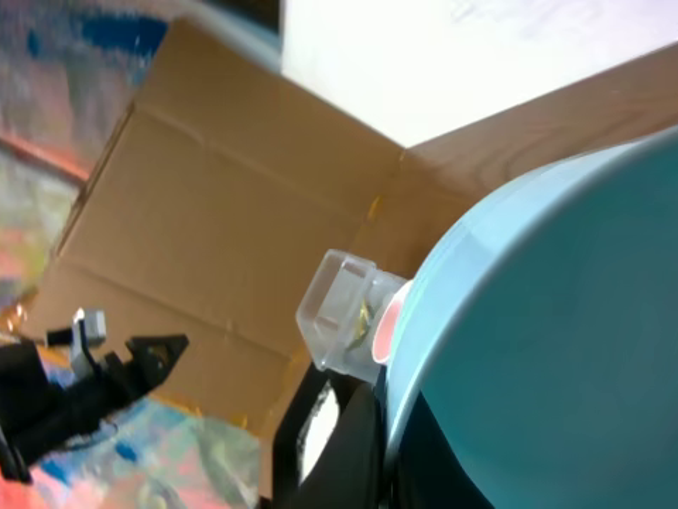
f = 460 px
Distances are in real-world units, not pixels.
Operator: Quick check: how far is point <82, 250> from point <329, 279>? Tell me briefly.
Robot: Roughly 25.3 in in a straight line.
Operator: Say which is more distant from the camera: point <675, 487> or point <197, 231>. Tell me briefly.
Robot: point <197, 231>
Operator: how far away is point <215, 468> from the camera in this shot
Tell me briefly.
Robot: 46.4 in from the camera.
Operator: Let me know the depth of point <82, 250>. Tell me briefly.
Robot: Depth: 43.1 in.
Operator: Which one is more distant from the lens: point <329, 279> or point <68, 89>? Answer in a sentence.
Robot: I'd go with point <68, 89>.
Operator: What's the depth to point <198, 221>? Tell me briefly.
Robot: Around 43.8 in.
